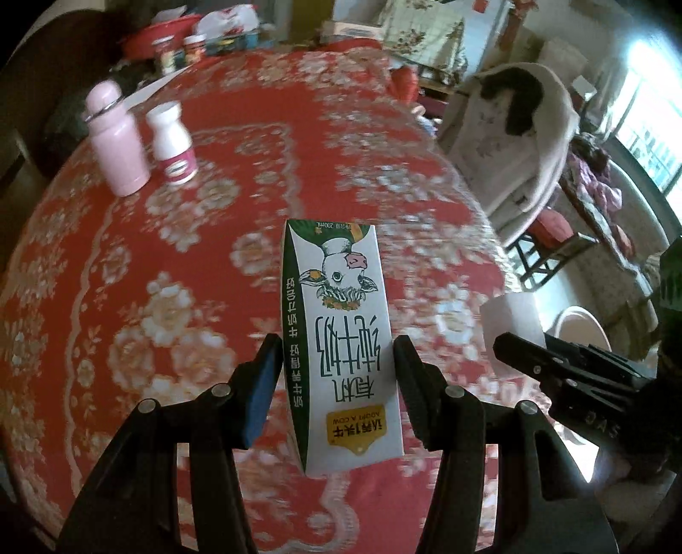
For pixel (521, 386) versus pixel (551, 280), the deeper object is pixel (551, 280).
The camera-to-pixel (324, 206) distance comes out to 11 inches.
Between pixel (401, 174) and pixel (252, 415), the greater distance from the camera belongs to pixel (401, 174).
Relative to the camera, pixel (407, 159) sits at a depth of 15 inches.
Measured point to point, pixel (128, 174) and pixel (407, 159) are 16 inches apart.
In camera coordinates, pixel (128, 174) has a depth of 10 inches.
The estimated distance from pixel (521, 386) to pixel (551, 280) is 69 inches.
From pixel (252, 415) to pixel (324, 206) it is 10 inches.
